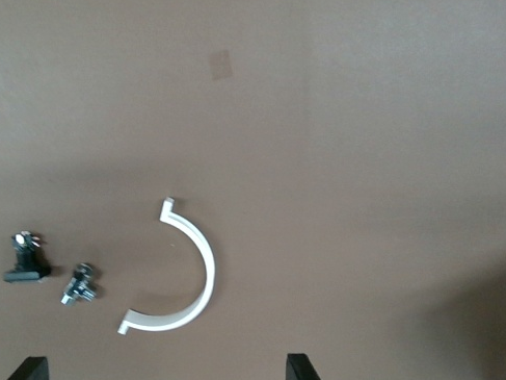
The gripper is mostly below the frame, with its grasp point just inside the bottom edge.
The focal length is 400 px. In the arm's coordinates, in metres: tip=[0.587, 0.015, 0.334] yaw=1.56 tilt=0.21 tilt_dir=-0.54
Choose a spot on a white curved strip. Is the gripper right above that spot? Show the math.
White curved strip: pixel (137, 321)
Going straight down, the gripper lands at: (216, 187)
Offset right in the image ≈ -0.107 m
Offset up in the image ≈ -0.180 m
Image right, in the arm's axes = (cos(yaw), sin(yaw)) = (cos(1.56), sin(1.56)) = (0.011, 1.000)
Image up, in the arm's axes = (-sin(yaw), cos(yaw)) = (-1.000, 0.011)
Move = offset right × image right + offset up × image up = -0.107 × (0.011, 1.000) + (-0.180) × (-1.000, 0.011) = (0.179, -0.109) m
Target = tip + move = (0.587, 0.015) + (0.179, -0.109) = (0.766, -0.094) m
Length of the move = √(0.179² + (-0.109)²) = 0.210 m
Lined up (within 0.02 m)? 0.210 ≥ 0.02, so no
